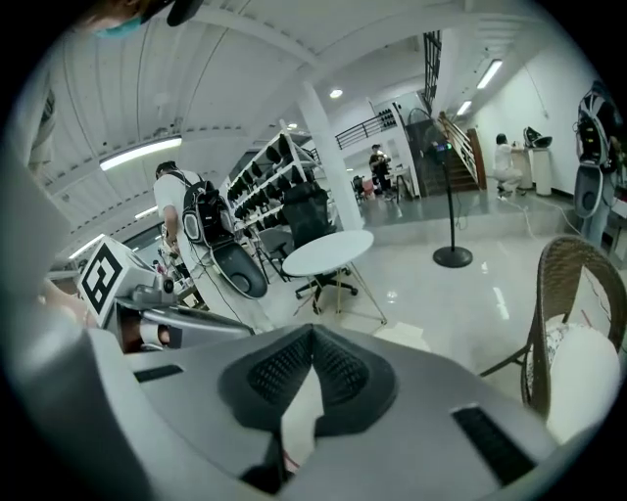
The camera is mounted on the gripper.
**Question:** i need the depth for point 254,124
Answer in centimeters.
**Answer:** 211.6 cm.

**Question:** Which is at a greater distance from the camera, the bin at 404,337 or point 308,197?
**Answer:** Point 308,197.

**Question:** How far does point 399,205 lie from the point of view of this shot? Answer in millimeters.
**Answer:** 2743 mm.

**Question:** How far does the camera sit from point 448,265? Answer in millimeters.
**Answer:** 1108 mm.

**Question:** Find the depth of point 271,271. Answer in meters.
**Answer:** 2.615 m.

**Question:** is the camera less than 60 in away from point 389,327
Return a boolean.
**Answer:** True

